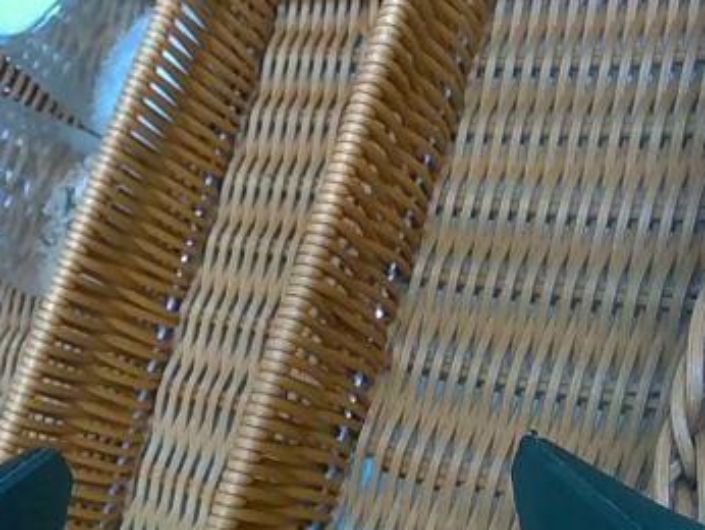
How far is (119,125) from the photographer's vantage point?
9.86 inches

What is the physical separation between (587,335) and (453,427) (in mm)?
44

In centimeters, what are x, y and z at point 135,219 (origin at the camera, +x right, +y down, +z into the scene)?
(-7.1, -1.5, 26.1)

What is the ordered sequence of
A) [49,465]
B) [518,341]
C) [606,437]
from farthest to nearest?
[518,341], [606,437], [49,465]

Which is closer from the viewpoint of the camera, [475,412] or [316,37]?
[475,412]

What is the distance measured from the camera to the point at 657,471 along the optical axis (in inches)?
5.97

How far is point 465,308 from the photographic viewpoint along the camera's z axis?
0.768 feet

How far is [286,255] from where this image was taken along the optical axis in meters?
0.272

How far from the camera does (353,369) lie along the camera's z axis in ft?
0.747

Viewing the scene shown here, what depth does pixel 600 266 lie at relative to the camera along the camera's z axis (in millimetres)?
222

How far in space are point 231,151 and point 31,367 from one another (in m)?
0.107

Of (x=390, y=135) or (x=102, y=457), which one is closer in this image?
(x=390, y=135)

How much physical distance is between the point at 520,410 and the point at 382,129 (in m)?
0.085

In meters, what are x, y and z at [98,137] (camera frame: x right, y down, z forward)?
(-0.091, -0.045, 0.291)

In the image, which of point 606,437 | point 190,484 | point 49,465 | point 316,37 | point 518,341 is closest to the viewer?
point 49,465

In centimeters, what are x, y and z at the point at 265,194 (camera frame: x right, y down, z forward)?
(-3.0, -2.4, 28.2)

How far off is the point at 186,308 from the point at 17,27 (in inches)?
4.05

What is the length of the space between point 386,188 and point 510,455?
8.1 cm

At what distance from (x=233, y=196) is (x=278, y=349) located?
10.4 cm

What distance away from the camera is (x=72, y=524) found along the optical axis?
9.91 inches

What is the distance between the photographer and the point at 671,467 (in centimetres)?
15.1

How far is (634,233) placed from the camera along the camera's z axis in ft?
0.729

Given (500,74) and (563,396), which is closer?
(563,396)
